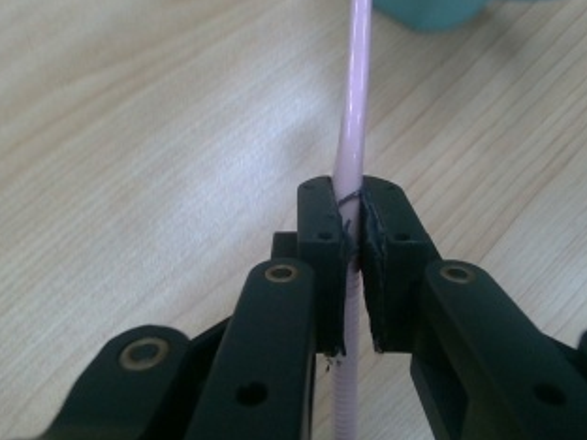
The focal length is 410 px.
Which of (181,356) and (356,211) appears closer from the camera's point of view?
(181,356)

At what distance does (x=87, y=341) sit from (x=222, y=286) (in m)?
0.058

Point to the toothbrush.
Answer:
[352,134]

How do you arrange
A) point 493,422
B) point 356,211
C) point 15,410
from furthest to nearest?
1. point 15,410
2. point 356,211
3. point 493,422

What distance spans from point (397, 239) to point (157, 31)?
15.8 centimetres

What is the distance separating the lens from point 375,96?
185mm

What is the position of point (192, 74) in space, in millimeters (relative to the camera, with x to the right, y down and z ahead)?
(-44, -65, 184)

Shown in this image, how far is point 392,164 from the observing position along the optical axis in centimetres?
18.1

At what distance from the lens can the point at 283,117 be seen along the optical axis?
183mm

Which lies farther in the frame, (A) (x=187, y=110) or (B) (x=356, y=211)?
(A) (x=187, y=110)

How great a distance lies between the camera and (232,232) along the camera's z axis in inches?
6.93

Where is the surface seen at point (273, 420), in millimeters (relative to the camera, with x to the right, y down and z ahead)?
(-2, 24, 49)

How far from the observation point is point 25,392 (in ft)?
0.549

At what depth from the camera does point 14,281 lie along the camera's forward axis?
172 millimetres

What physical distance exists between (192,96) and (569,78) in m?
0.179

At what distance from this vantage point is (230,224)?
0.176 metres

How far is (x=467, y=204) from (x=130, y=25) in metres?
0.171

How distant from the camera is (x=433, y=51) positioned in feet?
0.618
